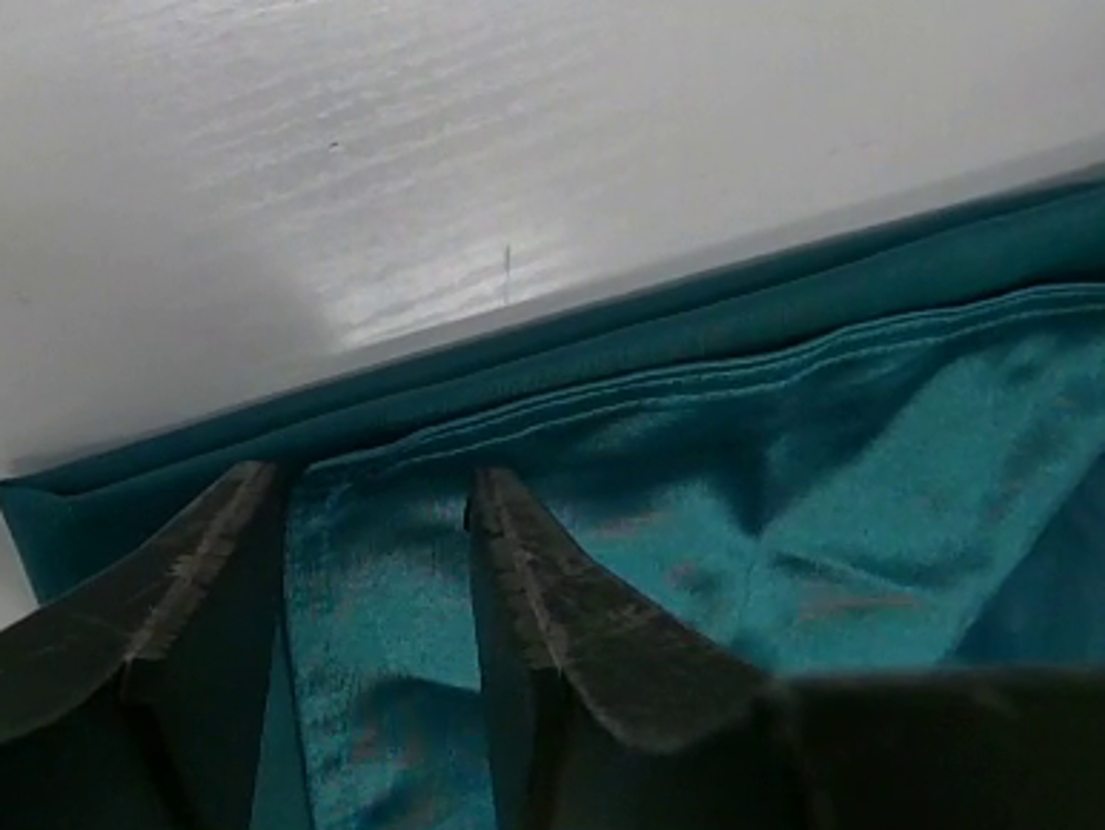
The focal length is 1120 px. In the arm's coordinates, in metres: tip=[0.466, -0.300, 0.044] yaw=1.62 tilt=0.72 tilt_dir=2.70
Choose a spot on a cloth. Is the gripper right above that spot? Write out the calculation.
Cloth: at (897, 445)
Going straight down, the gripper lands at: (322, 435)
Offset right in the image ~ 0.116 m
Offset up in the image ~ -0.019 m
Image right, in the arm's axes = (cos(yaw), sin(yaw)) = (cos(1.62), sin(1.62)) = (-0.049, 0.999)
Image up, in the arm's axes = (-sin(yaw), cos(yaw)) = (-0.999, -0.049)
Move = offset right * image right + offset up * image up = 0.116 * (-0.049, 0.999) + (-0.019) * (-0.999, -0.049) = (0.013, 0.117) m
Goal = tip + move = (0.466, -0.300) + (0.013, 0.117) = (0.479, -0.183) m
Length of the move = sqrt(0.013**2 + 0.117**2) = 0.118 m
Lined up (within 0.02 m)? 0.118 >= 0.02, so no
